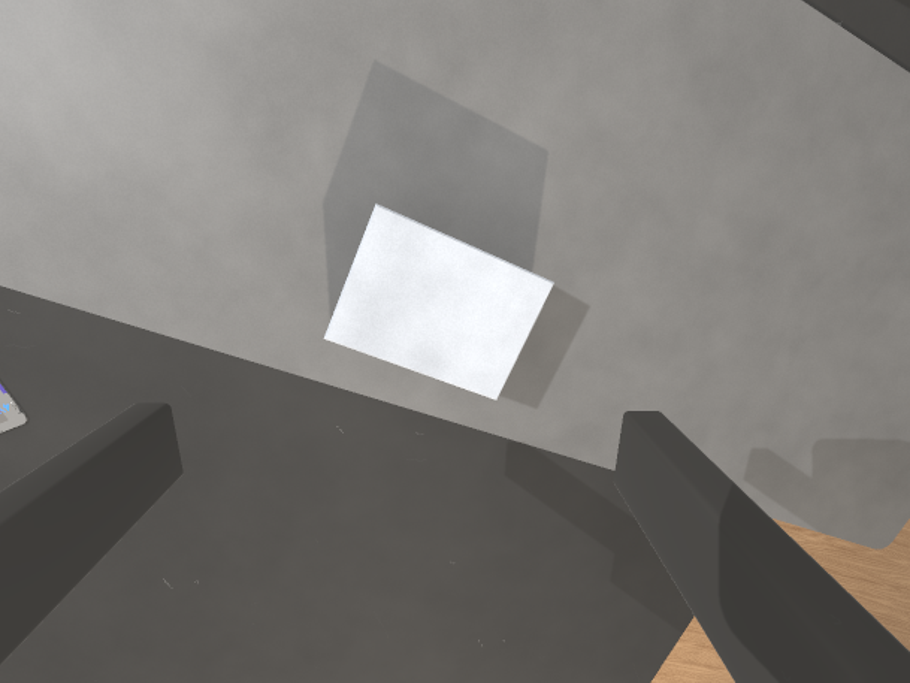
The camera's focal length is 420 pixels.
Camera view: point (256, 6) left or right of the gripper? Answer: Point (256, 6)? left.
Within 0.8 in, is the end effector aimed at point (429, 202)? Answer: nope
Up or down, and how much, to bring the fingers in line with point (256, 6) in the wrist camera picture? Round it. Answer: Target offset 5 in up.
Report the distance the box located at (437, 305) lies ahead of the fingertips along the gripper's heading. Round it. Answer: Around 4 in to go.
